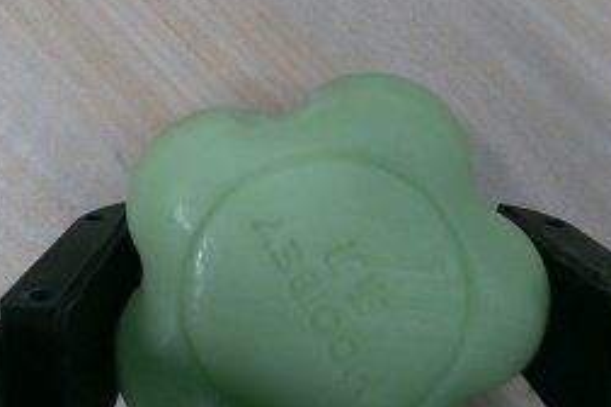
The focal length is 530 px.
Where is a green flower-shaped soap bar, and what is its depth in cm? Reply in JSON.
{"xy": [338, 308], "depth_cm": 6.0}
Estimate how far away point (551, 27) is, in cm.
10.6
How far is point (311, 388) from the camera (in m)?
0.061
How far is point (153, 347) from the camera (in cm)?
6.5
